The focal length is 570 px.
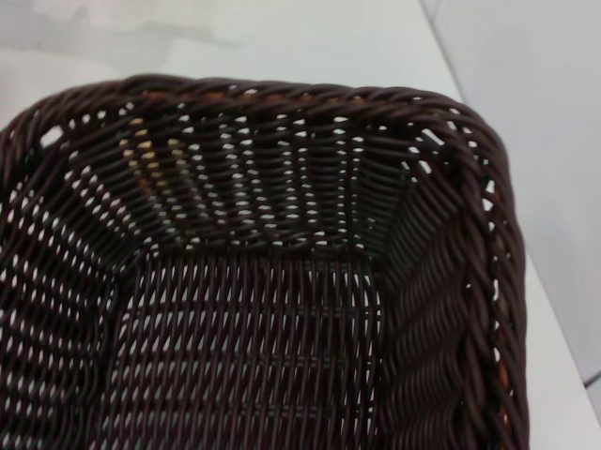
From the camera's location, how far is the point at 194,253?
36.1 centimetres

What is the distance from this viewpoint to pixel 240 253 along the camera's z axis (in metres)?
0.364

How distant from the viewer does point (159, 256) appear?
1.179 feet

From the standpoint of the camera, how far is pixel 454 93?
0.527 metres

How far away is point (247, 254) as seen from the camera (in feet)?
1.194

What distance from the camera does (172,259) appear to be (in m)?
0.359
